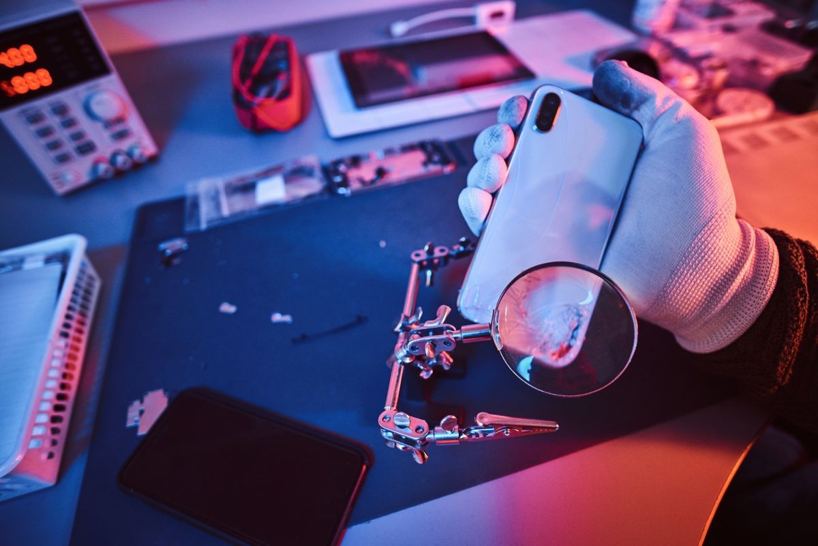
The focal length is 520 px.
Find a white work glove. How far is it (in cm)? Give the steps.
Pixel: (662, 216)
Edges: (512, 97), (760, 313)
Size in the image = √((760 − 512)² + (313 − 97)²) = 329 px
Physical size ≈ 16.8 cm
Depth = focal length × physical size ÷ size in the image = 520 × 16.8 ÷ 329 = 26.6 cm
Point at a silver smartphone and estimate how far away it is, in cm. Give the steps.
Pixel: (552, 195)
Edges: (474, 321), (606, 108)
Size in the image = √((606 − 474)² + (321 − 108)²) = 251 px
Physical size ≈ 13.2 cm
Depth = focal length × physical size ÷ size in the image = 520 × 13.2 ÷ 251 = 27.3 cm
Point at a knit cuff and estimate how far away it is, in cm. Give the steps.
Pixel: (735, 293)
Edges: (697, 352), (769, 236)
Size in the image = √((769 − 697)² + (352 − 236)²) = 137 px
Physical size ≈ 6.7 cm
Depth = focal length × physical size ÷ size in the image = 520 × 6.7 ÷ 137 = 25.4 cm
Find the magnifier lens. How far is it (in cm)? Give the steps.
Pixel: (565, 329)
Edges: (496, 306), (632, 352)
Size in the image = √((632 − 496)² + (352 − 306)²) = 144 px
Physical size ≈ 6.5 cm
Depth = focal length × physical size ÷ size in the image = 520 × 6.5 ÷ 144 = 23.5 cm
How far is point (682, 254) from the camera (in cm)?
26.2
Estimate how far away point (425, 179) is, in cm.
37.9
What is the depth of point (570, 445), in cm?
25.8
